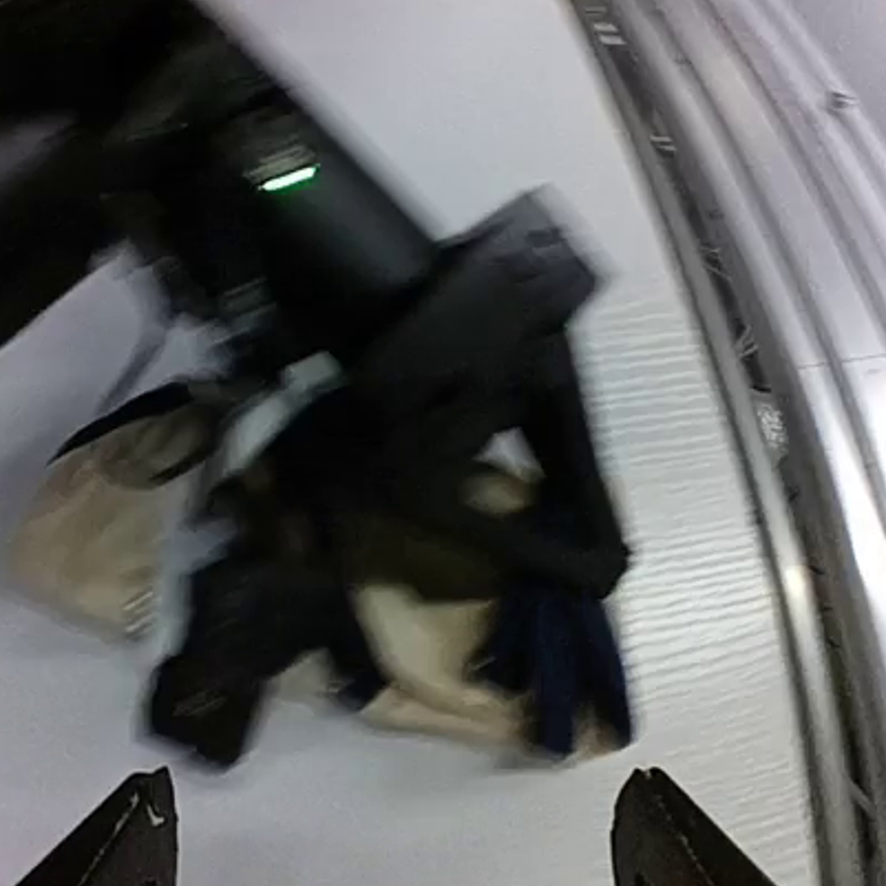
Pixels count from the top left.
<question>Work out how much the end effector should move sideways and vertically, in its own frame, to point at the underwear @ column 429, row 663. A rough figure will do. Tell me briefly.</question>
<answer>You'd move 9 millimeters to the right and 63 millimeters down.</answer>
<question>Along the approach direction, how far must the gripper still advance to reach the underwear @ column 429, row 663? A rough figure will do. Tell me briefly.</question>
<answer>Approx. 99 millimeters.</answer>
